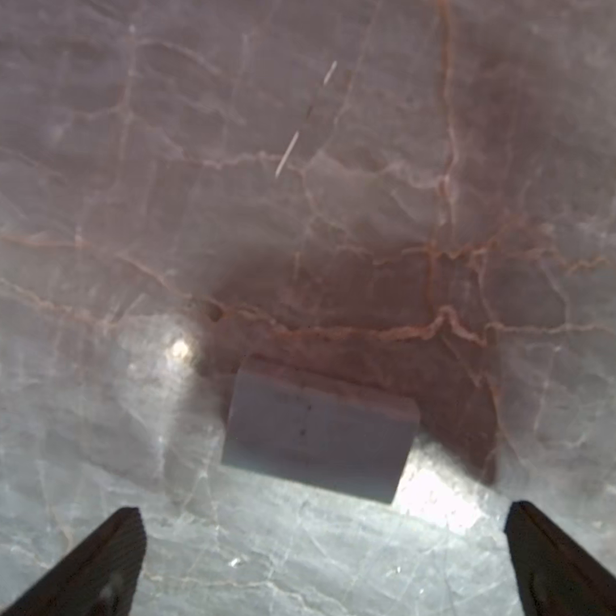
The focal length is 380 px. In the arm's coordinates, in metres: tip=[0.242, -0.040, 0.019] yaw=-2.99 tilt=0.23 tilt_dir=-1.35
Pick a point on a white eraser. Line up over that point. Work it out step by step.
White eraser: pixel (317, 434)
Spot straight below the gripper: (325, 490)
Error right in the image ≈ -0.002 m
Error up in the image ≈ 0.022 m
Image right, in the arm's axes = (cos(yaw), sin(yaw)) = (cos(-2.99), sin(-2.99)) = (-0.989, -0.151)
Image up, in the arm's axes = (-sin(yaw), cos(yaw)) = (0.151, -0.989)
Move = error right · image right + error up · image up = -0.002 · (-0.989, -0.151) + 0.022 · (0.151, -0.989) = (0.005, -0.021) m
Goal = tip + move = (0.242, -0.040) + (0.005, -0.021) = (0.247, -0.061) m
Distance to move = √(0.005² + (-0.021)²) = 0.022 m
Already lined up (within 0.02 m)? 0.022 ≥ 0.02, so no
